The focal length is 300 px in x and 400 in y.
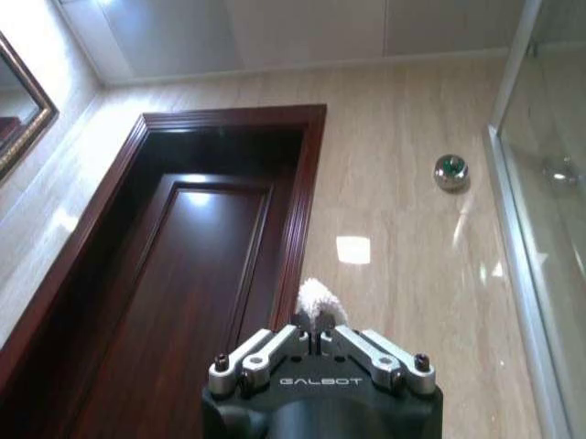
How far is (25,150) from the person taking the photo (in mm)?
1211

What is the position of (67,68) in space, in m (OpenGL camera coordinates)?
(-1.053, 0.542, -1.374)

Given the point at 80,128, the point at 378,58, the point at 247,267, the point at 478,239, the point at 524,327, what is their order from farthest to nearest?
the point at 80,128, the point at 378,58, the point at 247,267, the point at 478,239, the point at 524,327

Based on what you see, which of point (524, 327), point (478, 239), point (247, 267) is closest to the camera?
point (524, 327)

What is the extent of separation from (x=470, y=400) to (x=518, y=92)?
1.966 ft

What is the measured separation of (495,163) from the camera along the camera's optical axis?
81.4cm

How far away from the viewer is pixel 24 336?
0.854 metres

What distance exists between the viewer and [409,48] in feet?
3.672

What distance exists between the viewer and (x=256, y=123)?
1.120 metres

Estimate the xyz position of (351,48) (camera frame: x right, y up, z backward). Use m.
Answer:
(0.227, 0.517, -1.167)

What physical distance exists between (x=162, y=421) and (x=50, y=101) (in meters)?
1.174

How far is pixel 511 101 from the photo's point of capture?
2.588 ft

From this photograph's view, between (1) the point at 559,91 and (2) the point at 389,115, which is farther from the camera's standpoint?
(2) the point at 389,115

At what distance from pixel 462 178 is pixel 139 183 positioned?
1.161 meters

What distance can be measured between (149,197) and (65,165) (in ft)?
1.331

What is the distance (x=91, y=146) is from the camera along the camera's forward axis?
51.14 inches

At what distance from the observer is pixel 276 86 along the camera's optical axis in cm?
124.0

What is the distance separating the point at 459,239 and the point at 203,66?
3.873ft

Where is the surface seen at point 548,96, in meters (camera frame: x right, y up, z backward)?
(0.580, 0.217, -0.668)

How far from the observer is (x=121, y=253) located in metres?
1.095

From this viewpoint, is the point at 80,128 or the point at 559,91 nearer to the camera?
the point at 559,91

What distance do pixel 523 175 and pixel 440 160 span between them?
19.9 cm

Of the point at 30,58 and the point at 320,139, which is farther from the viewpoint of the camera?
the point at 30,58
